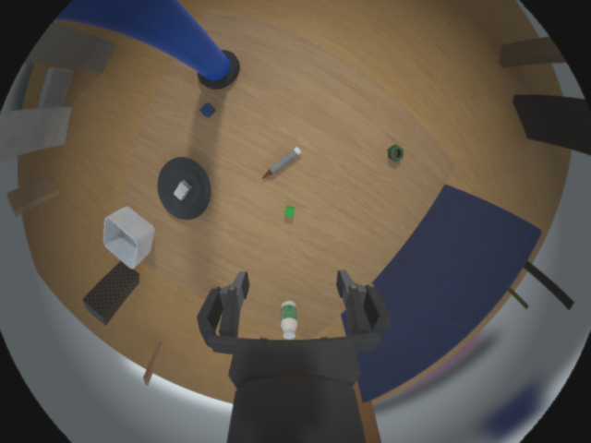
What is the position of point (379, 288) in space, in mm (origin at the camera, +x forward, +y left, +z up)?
(717, -345, -274)

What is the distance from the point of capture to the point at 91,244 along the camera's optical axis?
1174 millimetres

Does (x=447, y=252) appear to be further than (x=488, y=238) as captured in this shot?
Yes

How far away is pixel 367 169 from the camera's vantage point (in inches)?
15.53

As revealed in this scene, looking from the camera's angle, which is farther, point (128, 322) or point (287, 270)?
point (128, 322)

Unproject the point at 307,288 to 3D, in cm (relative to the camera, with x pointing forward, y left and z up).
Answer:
(51.2, -3.2, -18.3)

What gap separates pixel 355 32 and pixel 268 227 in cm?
120.2

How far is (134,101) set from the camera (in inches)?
31.06

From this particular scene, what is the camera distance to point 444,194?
23.74 inches

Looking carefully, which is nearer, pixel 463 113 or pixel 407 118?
pixel 407 118

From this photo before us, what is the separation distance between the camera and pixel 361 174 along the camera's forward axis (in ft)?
1.309

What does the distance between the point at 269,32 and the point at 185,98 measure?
229mm

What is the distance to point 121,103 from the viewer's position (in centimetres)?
77.7

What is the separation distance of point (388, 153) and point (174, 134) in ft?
1.555

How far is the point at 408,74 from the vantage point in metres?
0.802

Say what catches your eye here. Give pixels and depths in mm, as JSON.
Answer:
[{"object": "block", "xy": [182, 190], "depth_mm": 376}, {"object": "cube", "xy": [289, 211], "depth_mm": 407}, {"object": "bin", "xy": [123, 241], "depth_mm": 420}, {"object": "marker", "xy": [283, 161], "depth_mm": 370}, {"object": "nut", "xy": [399, 153], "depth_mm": 373}, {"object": "bottle", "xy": [289, 319], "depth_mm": 464}]

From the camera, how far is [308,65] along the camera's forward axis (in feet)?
1.008

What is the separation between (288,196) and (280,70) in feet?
0.884
